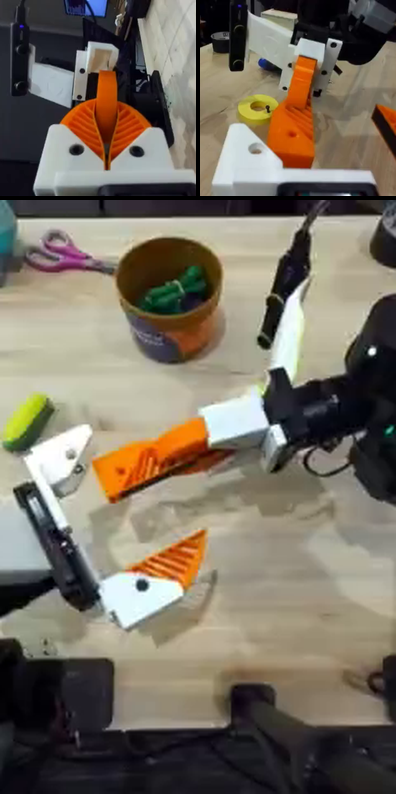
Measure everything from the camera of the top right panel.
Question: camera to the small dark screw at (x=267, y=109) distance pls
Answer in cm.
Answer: 41.5 cm

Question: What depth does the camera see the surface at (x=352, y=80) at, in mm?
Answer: 583 mm

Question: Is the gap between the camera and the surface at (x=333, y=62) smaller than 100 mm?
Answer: no

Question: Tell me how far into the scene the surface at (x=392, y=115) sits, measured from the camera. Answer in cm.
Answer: 13.0 cm

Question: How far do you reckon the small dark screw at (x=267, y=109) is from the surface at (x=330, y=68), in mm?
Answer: 192 mm

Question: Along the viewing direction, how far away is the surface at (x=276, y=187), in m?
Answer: 0.094 m

